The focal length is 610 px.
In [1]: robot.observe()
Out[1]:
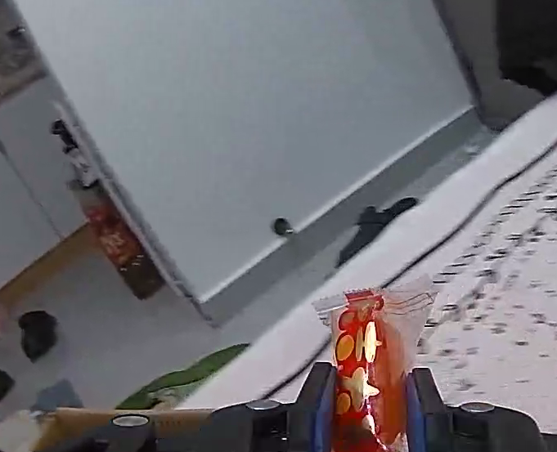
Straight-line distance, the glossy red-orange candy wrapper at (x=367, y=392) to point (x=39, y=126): 2.4 meters.
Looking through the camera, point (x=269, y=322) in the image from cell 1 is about 1.4 meters away.
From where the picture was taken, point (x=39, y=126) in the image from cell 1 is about 2.3 meters away.
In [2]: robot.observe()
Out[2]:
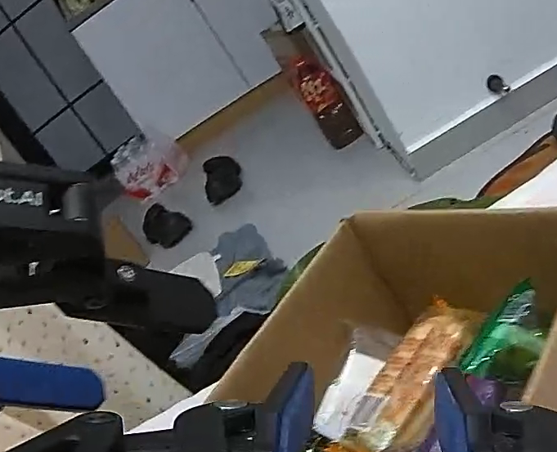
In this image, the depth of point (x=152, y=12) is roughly 2.3 meters.
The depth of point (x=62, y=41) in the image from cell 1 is 1.2 meters.
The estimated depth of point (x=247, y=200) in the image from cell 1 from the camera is 1.4 meters.
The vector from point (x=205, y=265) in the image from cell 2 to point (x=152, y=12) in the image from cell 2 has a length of 1.2 meters.
